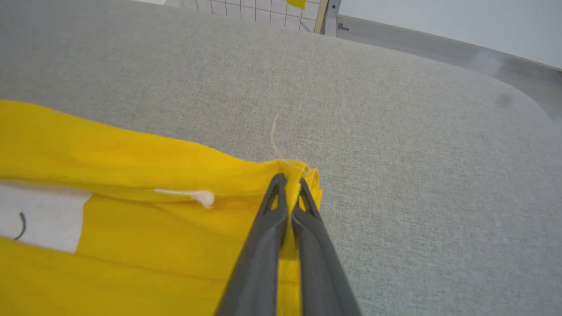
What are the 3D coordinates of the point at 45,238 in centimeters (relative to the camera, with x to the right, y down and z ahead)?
(-14.0, 4.8, 13.0)

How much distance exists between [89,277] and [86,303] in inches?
0.50

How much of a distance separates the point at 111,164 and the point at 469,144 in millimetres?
295

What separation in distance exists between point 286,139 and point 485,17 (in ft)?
3.426

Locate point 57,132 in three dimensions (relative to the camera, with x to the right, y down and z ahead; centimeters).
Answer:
(-14.9, -1.7, 14.8)

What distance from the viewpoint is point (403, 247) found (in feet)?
0.508

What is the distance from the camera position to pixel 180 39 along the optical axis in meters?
0.246

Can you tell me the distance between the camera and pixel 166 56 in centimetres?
22.7

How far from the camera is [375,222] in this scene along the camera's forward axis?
0.161 metres

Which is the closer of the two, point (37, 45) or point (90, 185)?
point (90, 185)

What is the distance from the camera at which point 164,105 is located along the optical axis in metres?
0.192

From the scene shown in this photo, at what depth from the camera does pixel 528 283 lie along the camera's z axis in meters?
0.154

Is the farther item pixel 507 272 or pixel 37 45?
pixel 37 45

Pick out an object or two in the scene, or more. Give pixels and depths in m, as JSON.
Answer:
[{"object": "small white tag", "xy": [203, 197], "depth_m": 0.139}]

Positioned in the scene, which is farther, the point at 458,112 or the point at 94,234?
the point at 458,112

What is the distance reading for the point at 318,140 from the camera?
19.1cm

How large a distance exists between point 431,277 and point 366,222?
0.171 ft

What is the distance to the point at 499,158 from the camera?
21.0 cm
